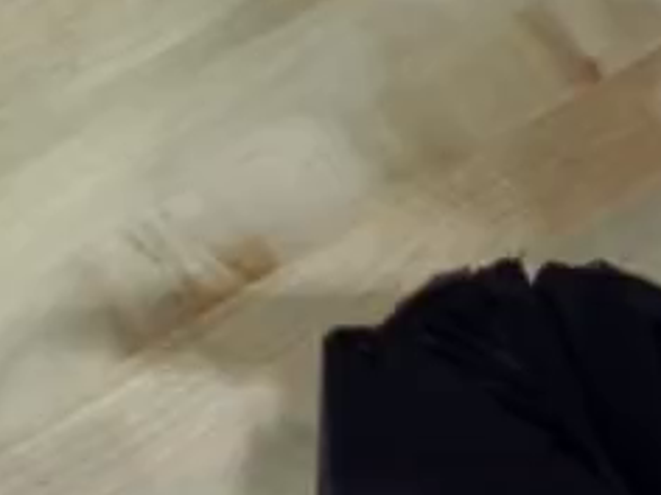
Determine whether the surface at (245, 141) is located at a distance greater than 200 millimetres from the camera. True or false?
True.
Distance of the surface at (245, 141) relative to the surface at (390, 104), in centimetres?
That's roughly 6.5 centimetres.
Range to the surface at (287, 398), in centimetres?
Roughly 41.6 centimetres.
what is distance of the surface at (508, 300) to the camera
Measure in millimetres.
179 millimetres.
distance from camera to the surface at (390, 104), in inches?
17.2 inches from the camera.
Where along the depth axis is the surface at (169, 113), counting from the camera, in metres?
Close to 0.429 metres.
